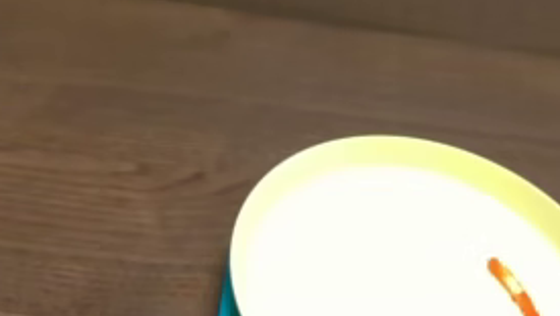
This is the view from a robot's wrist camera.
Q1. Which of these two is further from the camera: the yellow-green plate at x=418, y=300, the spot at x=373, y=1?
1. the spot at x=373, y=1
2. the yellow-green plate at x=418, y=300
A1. 1

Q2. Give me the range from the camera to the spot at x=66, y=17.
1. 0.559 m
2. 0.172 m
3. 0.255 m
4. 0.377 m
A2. 1

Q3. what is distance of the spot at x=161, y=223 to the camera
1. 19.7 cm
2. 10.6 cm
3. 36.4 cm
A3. 3

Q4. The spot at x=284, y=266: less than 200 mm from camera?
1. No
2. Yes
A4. 1

